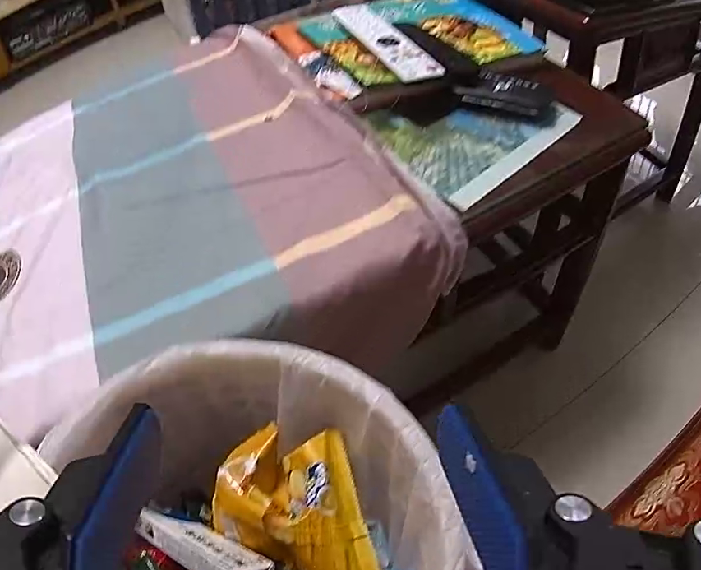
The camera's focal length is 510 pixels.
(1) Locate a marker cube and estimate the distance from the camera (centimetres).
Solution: I can't find the marker cube in this picture.
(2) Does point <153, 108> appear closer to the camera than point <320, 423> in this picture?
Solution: No.
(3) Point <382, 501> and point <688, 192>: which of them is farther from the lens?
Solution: Point <688, 192> sits farther back.
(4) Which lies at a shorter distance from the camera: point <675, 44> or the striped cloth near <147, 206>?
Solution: Closer: the striped cloth near <147, 206>
